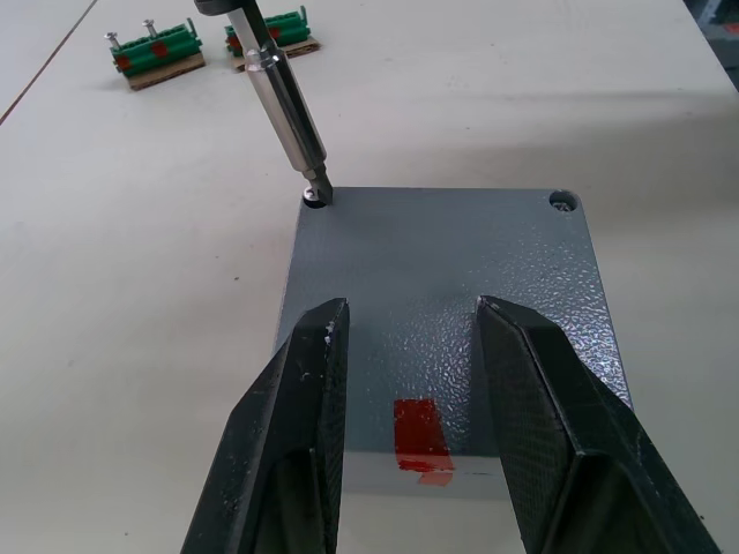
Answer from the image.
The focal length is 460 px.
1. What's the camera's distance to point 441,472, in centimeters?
9.8cm
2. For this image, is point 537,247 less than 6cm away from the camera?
no
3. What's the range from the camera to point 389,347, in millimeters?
100mm
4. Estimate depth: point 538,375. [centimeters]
6.6cm
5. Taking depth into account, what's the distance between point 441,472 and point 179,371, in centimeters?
10.3cm
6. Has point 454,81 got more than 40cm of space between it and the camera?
no
